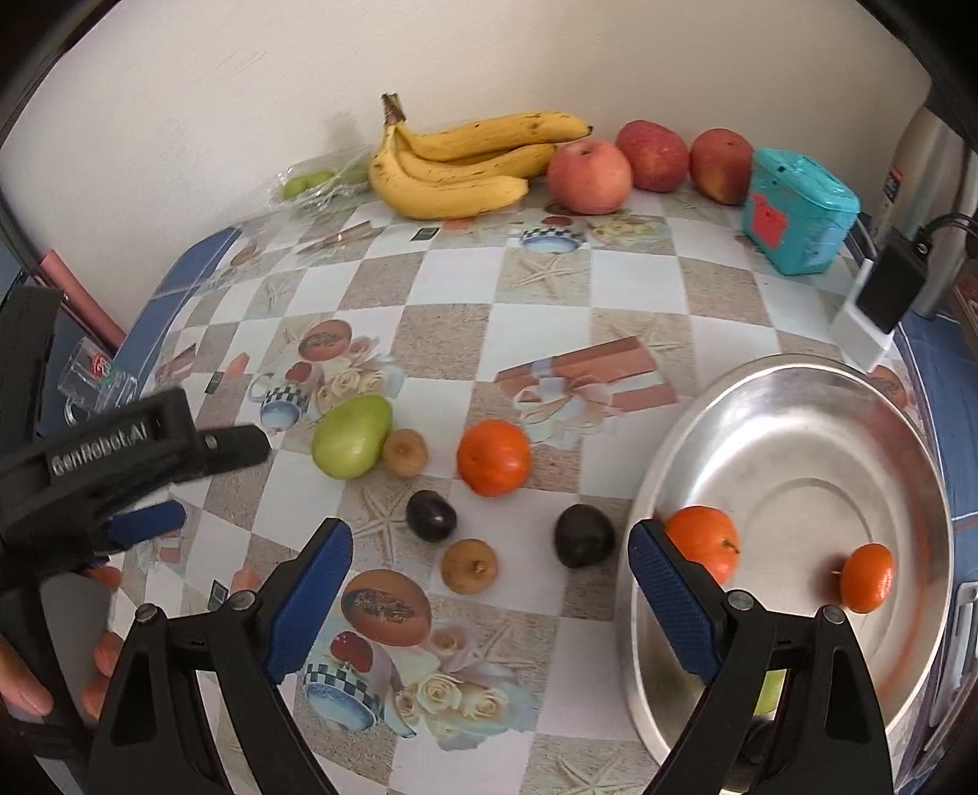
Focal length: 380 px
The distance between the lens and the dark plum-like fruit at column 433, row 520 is 17.2 cm.
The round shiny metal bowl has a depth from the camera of 16.7 cm.
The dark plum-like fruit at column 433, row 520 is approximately 2.6 cm in width.
